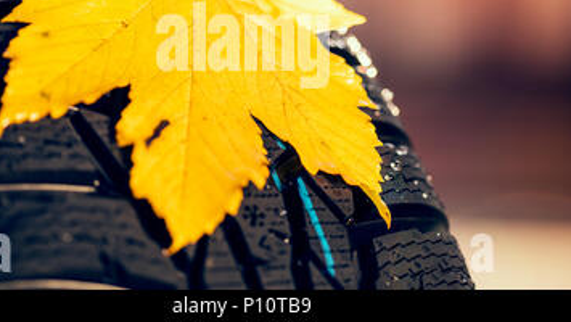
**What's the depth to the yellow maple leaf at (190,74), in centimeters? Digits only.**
32.8

